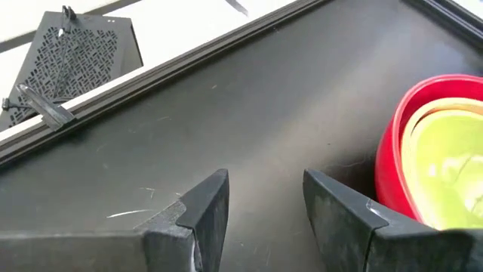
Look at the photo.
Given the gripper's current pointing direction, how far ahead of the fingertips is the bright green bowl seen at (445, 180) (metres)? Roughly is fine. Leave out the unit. 0.16
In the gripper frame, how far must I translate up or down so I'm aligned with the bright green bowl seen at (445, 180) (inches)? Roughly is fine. 4 down
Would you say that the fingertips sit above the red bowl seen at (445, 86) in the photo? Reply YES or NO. NO
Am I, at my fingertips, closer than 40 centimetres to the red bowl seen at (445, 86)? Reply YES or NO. YES
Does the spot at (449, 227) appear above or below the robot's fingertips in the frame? below
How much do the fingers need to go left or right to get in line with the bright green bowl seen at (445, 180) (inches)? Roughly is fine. 9 to the right
